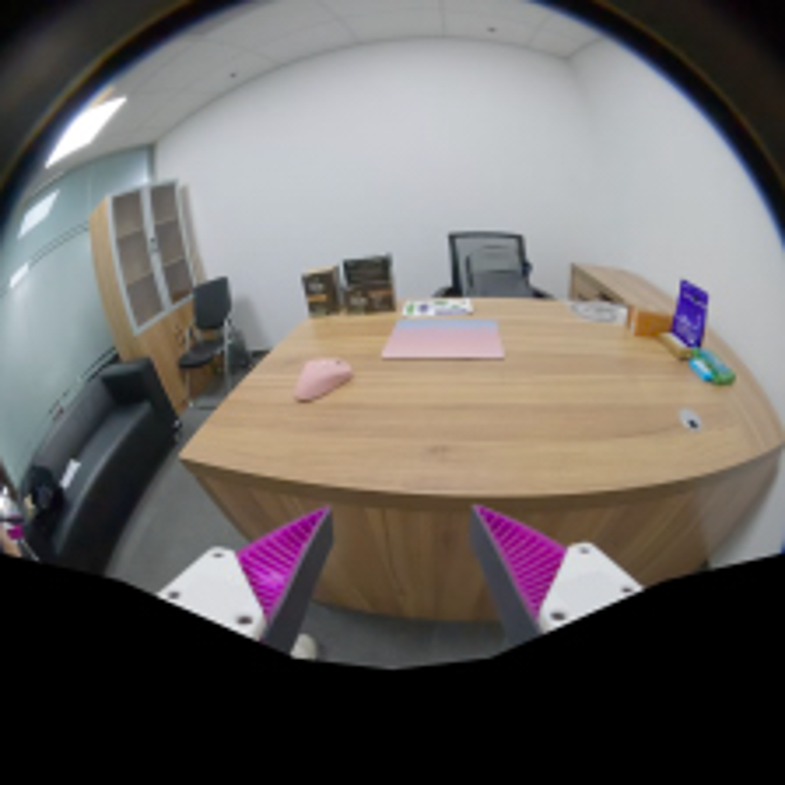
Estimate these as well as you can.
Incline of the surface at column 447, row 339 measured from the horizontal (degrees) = 1
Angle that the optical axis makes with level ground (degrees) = 34
